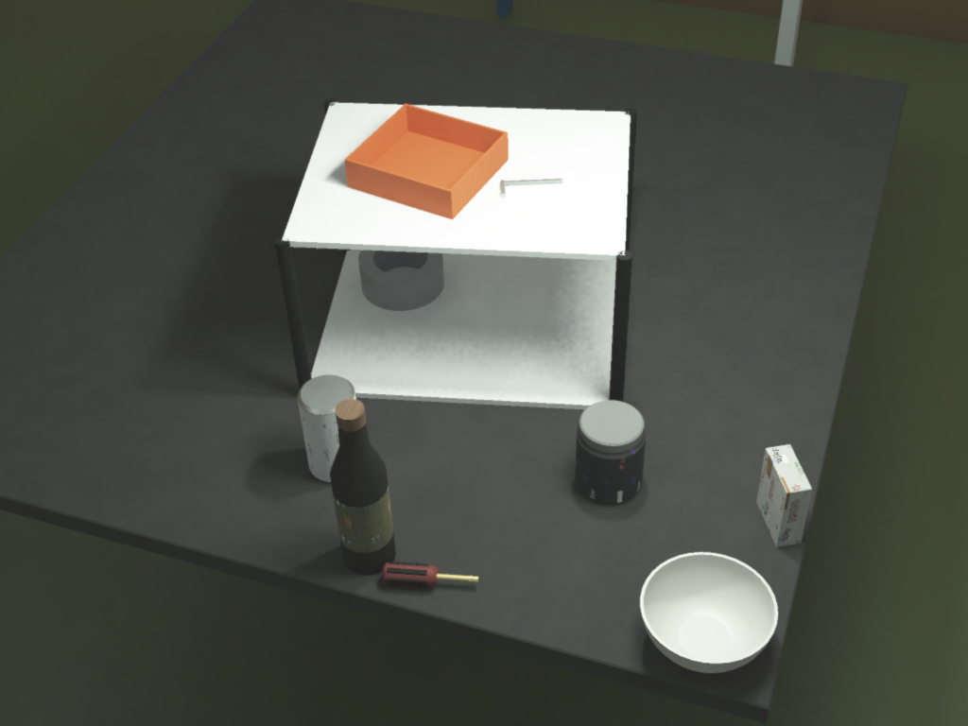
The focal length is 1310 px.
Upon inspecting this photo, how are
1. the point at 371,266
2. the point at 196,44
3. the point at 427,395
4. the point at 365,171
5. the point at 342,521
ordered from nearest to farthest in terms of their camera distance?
the point at 342,521, the point at 365,171, the point at 427,395, the point at 371,266, the point at 196,44

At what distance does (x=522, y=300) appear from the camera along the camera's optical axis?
179.3 centimetres

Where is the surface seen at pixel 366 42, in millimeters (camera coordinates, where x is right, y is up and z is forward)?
(-210, 572, 2343)

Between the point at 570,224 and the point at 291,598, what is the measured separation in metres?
1.020

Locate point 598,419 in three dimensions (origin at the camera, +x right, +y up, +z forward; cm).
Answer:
(13.0, -6.4, 149.2)

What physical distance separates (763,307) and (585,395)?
304mm

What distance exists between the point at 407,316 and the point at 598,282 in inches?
10.61

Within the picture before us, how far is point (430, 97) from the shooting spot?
7.214 ft

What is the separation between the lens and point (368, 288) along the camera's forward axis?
1.784 m

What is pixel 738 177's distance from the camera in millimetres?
2007

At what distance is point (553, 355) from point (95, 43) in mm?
2475

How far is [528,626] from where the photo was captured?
55.42 inches

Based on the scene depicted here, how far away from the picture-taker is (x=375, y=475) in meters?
1.373

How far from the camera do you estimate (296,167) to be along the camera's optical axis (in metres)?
2.057

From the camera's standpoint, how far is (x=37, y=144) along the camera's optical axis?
10.892 feet

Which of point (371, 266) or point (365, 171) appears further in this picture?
point (371, 266)

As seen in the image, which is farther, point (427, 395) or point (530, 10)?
point (530, 10)
